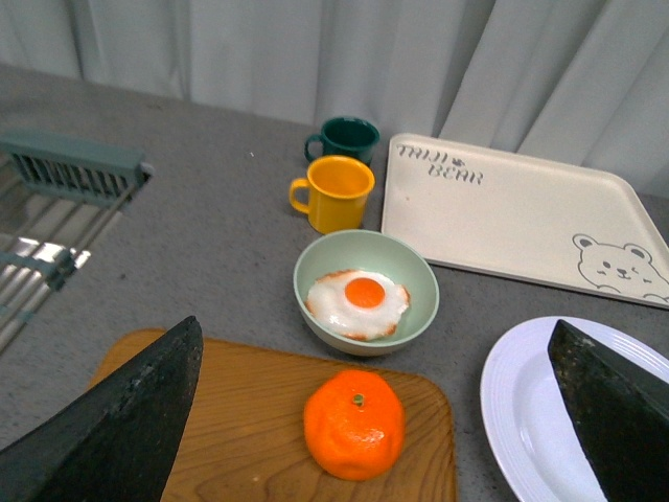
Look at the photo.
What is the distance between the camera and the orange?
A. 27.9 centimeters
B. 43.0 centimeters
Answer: A
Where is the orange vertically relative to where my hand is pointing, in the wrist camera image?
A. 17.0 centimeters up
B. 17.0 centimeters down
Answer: B
